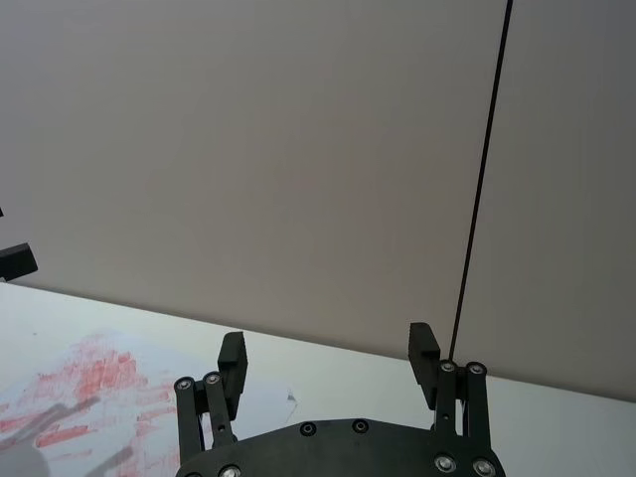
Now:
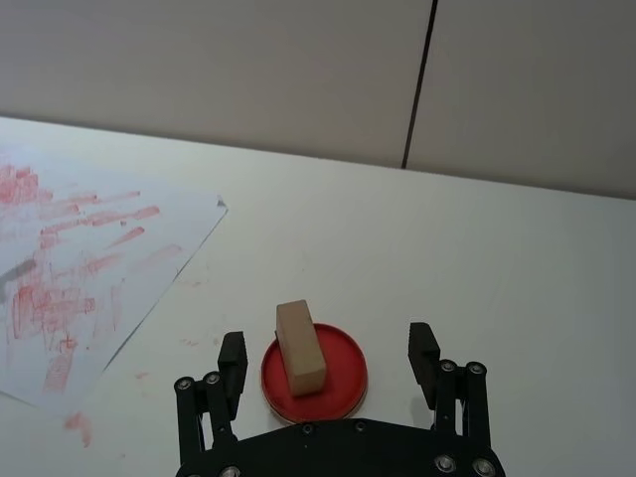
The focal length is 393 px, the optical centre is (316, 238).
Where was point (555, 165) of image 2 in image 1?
[593, 373]
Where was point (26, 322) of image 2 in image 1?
out of view
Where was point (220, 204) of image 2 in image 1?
[290, 398]
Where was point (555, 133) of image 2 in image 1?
[587, 346]
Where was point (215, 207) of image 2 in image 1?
[285, 401]
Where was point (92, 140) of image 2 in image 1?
[181, 328]
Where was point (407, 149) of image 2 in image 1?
[453, 346]
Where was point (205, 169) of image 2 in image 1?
[276, 361]
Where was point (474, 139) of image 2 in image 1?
[514, 347]
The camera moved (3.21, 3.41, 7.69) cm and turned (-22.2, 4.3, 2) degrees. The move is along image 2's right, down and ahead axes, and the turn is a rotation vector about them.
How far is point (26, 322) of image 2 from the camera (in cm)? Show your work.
In image 1: out of view, so can't triangulate
Depth by eye ≈ 26.5 cm
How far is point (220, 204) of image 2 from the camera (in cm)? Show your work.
In image 1: (290, 398)
Lens distortion: small
Corrected for the turn = (290, 398) rotated by (22.2, -4.3, -2) degrees = (266, 239)
Parallax in x = 266 − 220 = 46 px
Pixels from centre = 266 − 316 = -50 px
Depth = (focal length × move right − pixels from centre × move ahead) / parallax = (393 × 3.21 − (-50) × 7.69) / 46 = (1261.53 − (-384.5)) / 46 = 1646.03 / 46 = 35.8 cm
